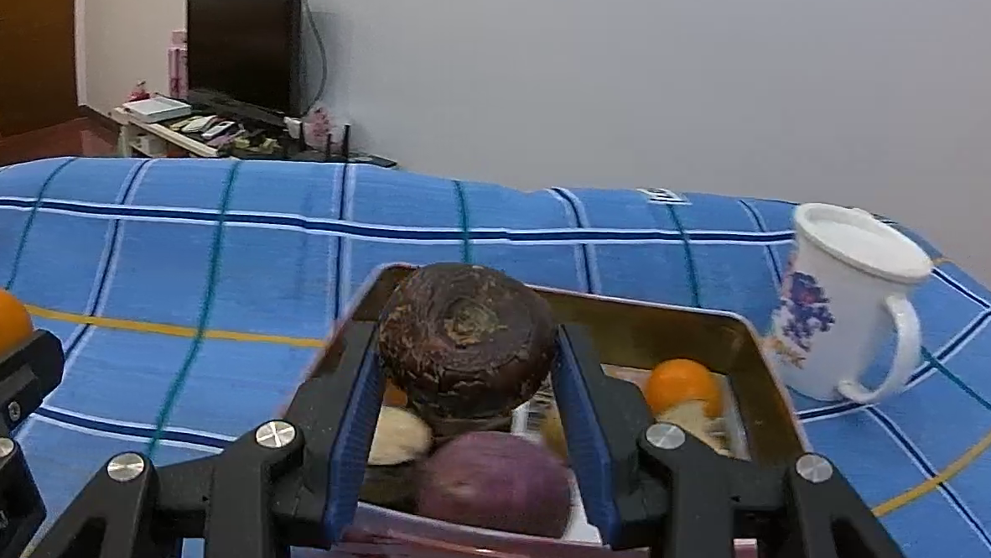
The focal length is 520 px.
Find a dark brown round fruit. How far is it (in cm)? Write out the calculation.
Pixel: (466, 339)
Edges: (378, 344), (555, 344)
Size in pixels = 555 − 378 = 177 px
Real size ≈ 3.8 cm
Distance = focal length × real size ÷ size in pixels = 520 × 3.8 ÷ 177 = 11.2 cm
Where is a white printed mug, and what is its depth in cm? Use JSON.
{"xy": [853, 271], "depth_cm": 21.3}
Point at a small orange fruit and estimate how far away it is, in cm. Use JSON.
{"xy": [676, 381], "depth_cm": 21.8}
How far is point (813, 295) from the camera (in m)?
0.24
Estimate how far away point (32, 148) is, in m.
2.73
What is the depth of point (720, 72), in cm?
106.1
